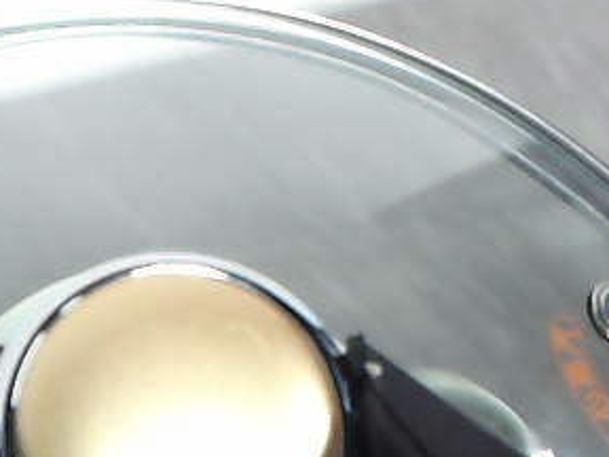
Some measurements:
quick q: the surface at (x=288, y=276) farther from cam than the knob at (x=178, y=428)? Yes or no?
Yes
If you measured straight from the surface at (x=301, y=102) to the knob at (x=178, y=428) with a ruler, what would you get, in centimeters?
About 74.6 cm
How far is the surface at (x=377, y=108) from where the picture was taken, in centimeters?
About 83.4 cm
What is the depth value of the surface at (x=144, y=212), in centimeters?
About 69.4 cm
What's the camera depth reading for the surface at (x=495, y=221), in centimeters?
About 73.6 cm
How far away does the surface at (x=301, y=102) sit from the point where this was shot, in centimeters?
About 83.0 cm
